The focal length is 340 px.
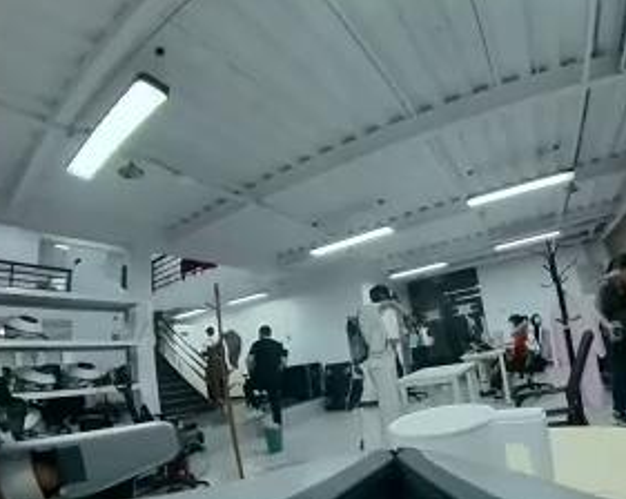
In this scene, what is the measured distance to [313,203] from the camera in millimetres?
4304

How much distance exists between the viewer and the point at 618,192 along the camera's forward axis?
3.703 m

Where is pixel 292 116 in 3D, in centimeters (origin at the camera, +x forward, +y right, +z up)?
(277.1, -18.7, 108.3)

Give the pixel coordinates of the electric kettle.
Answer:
(466, 431)

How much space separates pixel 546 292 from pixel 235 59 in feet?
15.452

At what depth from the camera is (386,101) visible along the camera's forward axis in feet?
8.522

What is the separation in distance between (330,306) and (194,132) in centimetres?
329.4

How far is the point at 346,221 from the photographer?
192.36 inches

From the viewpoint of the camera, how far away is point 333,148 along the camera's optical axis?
125.28 inches

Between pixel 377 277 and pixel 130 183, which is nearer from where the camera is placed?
pixel 130 183

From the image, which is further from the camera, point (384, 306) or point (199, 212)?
point (199, 212)

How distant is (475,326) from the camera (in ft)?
14.740

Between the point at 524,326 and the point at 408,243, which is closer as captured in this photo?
the point at 524,326

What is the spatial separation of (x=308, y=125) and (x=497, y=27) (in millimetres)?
1647

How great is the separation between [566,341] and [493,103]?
6.708 ft

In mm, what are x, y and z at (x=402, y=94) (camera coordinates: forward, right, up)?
(2510, 652, 1234)

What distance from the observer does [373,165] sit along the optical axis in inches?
139.54

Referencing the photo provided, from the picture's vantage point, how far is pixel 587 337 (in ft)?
4.385
